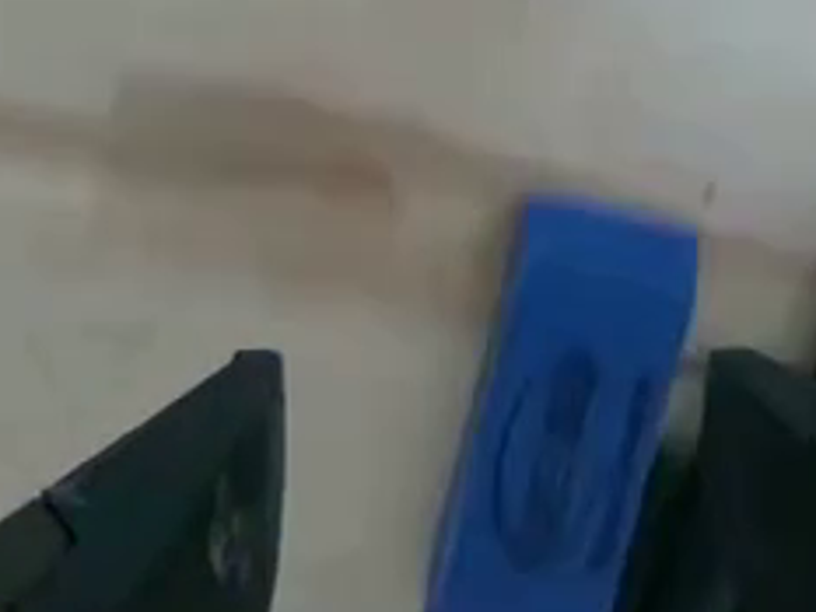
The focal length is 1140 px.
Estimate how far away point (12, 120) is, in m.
0.126
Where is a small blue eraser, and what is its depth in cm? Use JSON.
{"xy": [565, 417], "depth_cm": 13.0}
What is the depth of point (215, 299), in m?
0.130
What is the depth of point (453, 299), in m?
0.131
